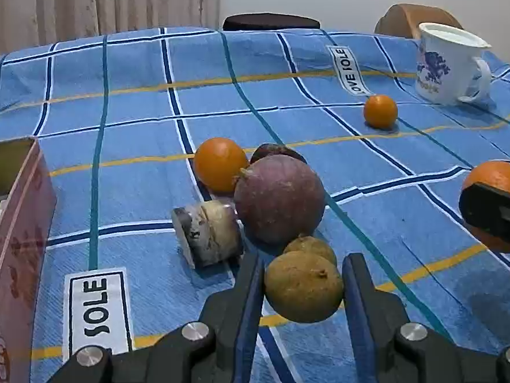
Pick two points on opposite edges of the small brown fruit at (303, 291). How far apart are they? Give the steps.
True span ≈ 2.4 cm
Edge pixels: (303, 251), (303, 322)
Apparent span = 322 − 251 = 71 px
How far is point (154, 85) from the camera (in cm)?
38.3
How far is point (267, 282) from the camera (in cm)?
11.5
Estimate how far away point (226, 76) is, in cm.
41.2
